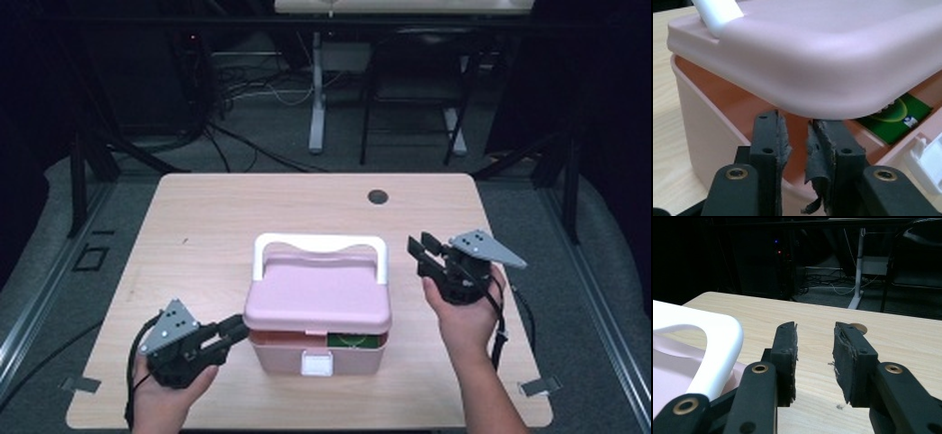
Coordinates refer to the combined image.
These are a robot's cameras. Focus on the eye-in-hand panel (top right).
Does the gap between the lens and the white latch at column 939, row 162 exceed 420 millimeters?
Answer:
no
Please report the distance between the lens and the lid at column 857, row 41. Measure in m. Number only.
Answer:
0.097
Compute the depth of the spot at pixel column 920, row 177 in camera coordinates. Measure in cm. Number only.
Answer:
17.7
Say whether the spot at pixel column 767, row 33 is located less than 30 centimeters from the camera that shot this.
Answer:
yes
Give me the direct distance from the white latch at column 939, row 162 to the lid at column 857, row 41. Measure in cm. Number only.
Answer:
13.0
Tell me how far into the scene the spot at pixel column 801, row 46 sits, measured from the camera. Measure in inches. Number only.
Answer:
3.8
